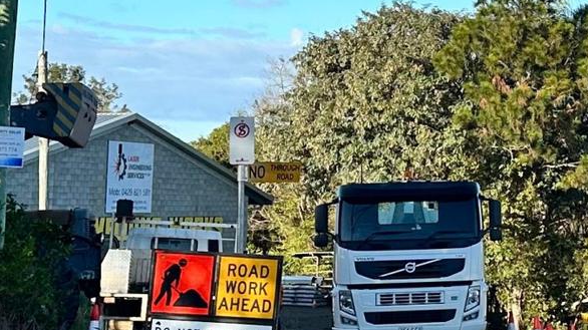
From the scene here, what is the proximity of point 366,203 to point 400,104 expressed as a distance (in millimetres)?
23398

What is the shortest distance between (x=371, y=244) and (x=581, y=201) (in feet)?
77.3

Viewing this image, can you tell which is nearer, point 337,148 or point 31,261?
point 31,261

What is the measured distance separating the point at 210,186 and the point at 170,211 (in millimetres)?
1686

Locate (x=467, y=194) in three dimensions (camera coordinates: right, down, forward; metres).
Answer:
(2.70, 0.45, 20.79)

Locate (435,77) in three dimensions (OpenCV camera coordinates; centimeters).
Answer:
(468, -287, 4403)

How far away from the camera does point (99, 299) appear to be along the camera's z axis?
24.3 meters

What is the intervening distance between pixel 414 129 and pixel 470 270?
2310cm

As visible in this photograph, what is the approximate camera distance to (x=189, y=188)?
41.2m

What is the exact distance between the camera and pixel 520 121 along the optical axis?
4076cm

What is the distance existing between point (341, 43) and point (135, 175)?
12.1 m

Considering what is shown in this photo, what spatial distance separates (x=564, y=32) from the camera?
41.3 meters

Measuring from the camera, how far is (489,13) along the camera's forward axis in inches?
1675

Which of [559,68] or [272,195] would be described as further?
[272,195]

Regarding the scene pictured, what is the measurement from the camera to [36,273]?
16532 mm

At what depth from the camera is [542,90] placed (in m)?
40.9

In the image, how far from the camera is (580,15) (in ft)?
139

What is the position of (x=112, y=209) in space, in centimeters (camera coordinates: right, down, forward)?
(-531, 130, 3896)

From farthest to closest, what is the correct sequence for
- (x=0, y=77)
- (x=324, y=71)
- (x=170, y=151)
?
1. (x=324, y=71)
2. (x=170, y=151)
3. (x=0, y=77)

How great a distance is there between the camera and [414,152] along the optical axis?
42653 millimetres

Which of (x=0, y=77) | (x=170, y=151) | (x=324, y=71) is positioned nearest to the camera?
(x=0, y=77)

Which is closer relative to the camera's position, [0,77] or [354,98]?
[0,77]

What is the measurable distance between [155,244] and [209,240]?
1386mm
